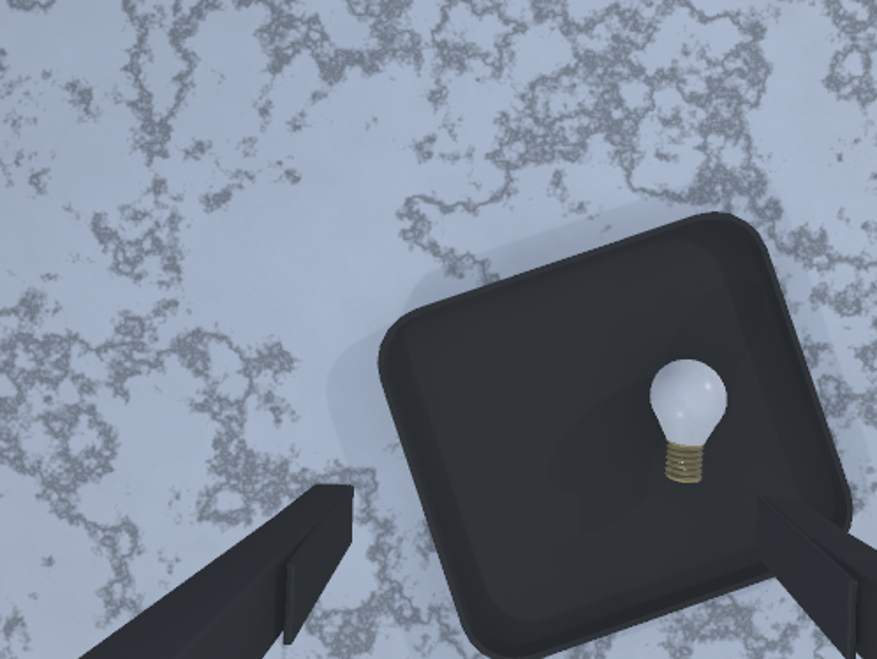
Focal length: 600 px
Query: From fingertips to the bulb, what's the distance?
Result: 8.3 cm.
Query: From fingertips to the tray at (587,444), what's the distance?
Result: 9.4 cm.
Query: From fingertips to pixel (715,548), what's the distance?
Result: 12.1 cm.
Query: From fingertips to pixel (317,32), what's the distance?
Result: 18.2 cm.
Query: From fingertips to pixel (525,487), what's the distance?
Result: 9.5 cm.
